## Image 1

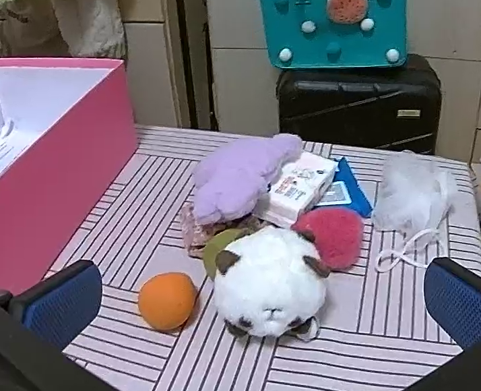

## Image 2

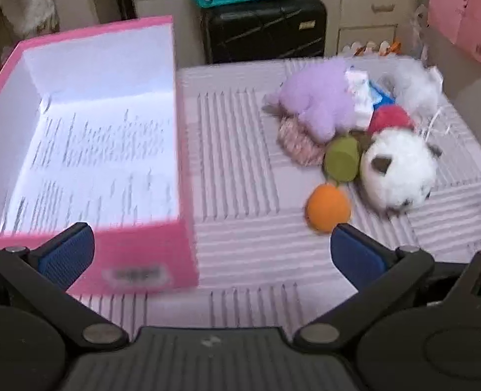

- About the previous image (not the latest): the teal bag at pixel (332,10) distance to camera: 92.2 cm
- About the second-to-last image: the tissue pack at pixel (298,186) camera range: 43.3 cm
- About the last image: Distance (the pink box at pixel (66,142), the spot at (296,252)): 29.8 cm
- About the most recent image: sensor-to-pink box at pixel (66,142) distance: 41.4 cm
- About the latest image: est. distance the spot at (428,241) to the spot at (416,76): 22.5 cm
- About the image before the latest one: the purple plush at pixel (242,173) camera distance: 40.5 cm
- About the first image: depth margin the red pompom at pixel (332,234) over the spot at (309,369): 5.9 cm
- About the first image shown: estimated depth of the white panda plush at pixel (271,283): 31.5 cm
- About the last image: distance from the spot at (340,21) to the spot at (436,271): 130.3 cm
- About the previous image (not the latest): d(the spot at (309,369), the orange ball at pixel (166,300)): 11.0 cm
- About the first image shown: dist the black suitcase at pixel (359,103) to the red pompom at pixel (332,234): 67.2 cm
